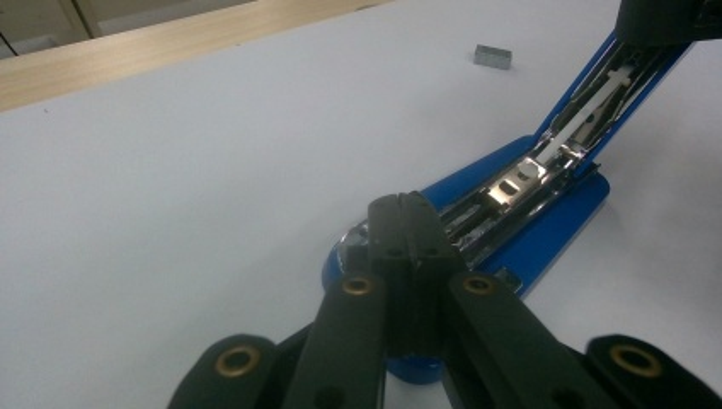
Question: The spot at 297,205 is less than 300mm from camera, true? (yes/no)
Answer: Yes

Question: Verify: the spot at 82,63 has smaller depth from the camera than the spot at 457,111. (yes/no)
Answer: No

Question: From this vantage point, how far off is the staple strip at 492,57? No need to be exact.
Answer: 246mm

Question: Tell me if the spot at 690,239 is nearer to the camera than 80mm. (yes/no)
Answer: No

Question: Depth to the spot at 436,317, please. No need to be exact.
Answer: 79mm

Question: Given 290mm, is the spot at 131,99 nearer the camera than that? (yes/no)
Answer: Yes

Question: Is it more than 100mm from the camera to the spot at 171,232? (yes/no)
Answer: Yes

